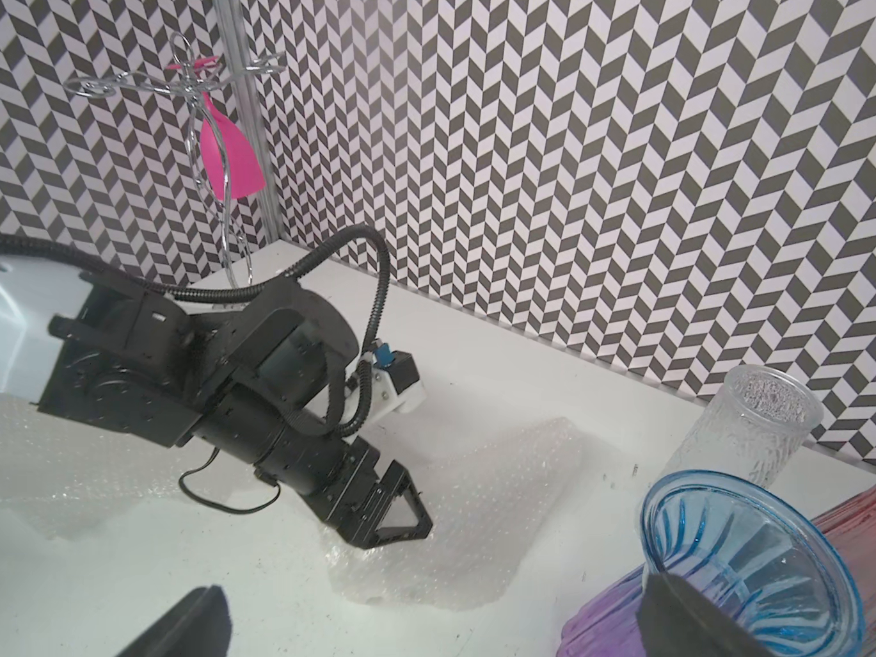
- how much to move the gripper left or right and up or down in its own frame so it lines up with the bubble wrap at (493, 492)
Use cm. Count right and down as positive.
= (11, 25)
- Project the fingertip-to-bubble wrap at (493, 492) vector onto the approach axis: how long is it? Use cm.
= 30
